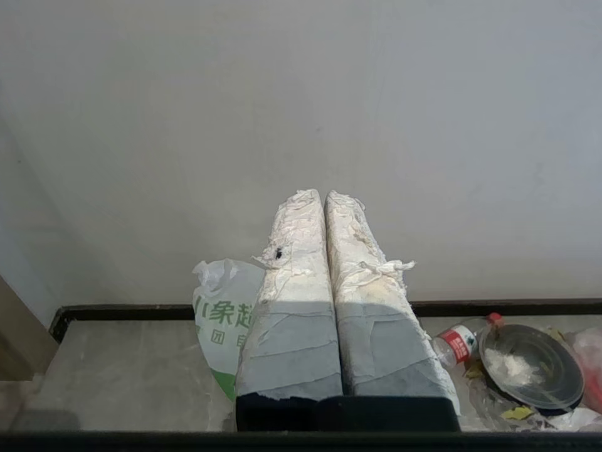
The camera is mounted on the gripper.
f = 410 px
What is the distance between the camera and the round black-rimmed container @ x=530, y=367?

Close to 75 centimeters.

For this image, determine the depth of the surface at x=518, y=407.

I'd estimate 69 centimeters.

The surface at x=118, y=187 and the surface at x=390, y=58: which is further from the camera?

The surface at x=118, y=187 is more distant.

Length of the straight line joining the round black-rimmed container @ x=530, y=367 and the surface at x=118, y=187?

The distance is about 80 centimeters.

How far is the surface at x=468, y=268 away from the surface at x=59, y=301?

~89 centimeters

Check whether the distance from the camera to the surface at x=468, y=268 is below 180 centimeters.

Yep

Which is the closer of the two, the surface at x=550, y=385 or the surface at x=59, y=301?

Going with the surface at x=550, y=385.

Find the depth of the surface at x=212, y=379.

82 centimeters.

